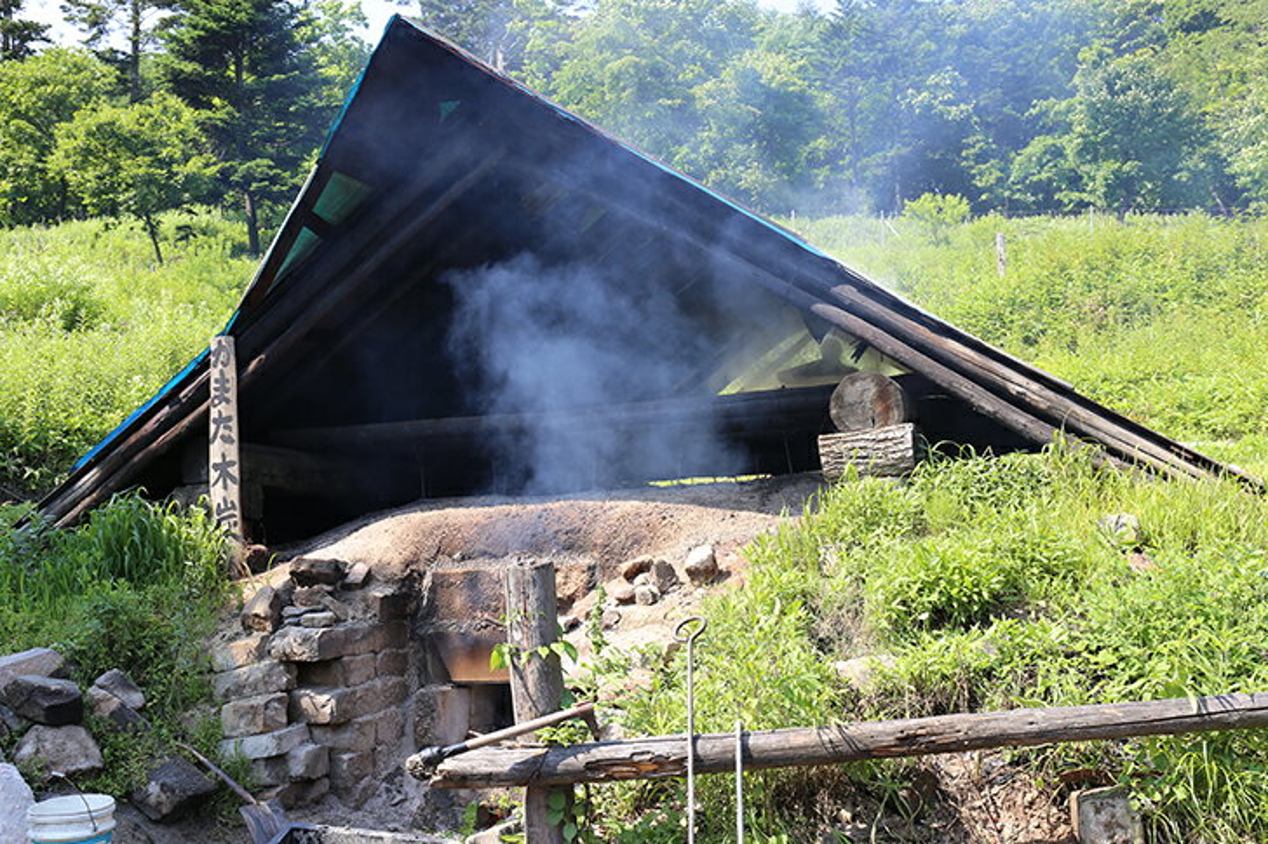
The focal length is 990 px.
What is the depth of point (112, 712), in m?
5.258
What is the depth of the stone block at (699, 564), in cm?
549.2
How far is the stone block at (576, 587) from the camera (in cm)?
605.9
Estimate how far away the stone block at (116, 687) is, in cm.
541.4
